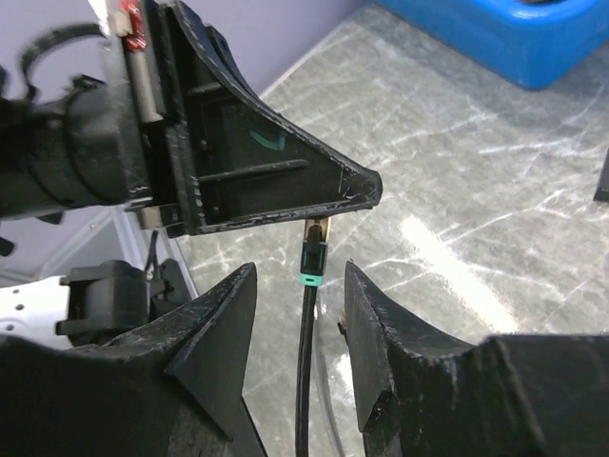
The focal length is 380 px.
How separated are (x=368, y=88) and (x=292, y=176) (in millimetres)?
376

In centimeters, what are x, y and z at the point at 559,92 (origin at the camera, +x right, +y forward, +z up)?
(25.8, 38.7, 14.0)

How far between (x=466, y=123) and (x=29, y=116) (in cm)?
39.7

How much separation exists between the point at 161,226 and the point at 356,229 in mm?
295

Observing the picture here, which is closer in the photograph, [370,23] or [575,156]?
[575,156]

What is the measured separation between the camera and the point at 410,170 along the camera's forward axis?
425mm

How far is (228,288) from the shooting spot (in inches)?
4.47

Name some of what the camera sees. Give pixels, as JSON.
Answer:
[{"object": "thin black cable", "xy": [302, 381]}]

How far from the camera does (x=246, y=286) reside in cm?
12.6

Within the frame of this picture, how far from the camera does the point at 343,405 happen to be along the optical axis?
14.08 inches

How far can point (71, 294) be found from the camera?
344 millimetres

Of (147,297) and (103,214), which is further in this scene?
(103,214)

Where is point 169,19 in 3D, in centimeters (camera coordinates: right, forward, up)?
(-6.0, 15.6, 8.7)

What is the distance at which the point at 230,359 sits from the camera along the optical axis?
0.105 metres

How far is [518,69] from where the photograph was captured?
381mm

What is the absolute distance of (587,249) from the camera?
322 millimetres

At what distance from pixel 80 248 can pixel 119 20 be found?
0.584m
